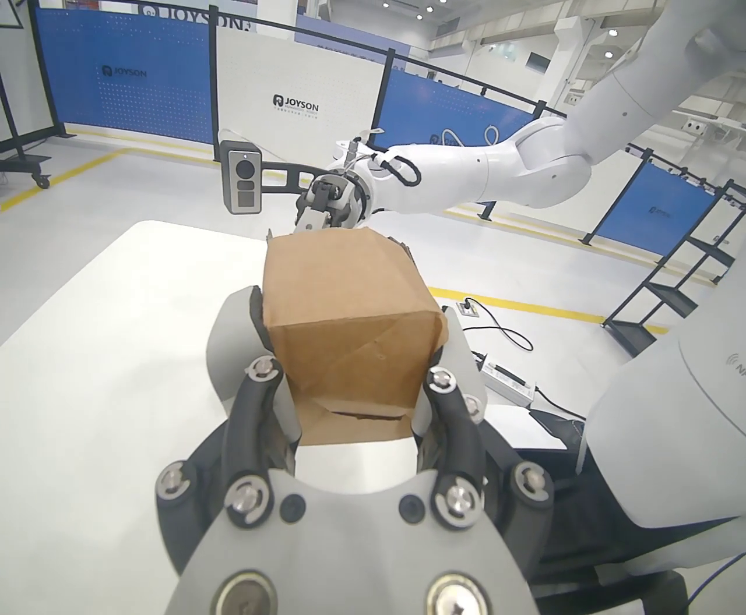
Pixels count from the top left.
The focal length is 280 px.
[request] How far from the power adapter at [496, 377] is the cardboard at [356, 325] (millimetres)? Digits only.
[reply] 1313
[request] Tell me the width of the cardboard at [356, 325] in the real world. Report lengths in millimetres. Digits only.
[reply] 63
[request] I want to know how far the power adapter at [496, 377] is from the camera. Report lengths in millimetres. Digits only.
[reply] 1221
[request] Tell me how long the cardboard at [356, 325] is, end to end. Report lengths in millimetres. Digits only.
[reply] 102
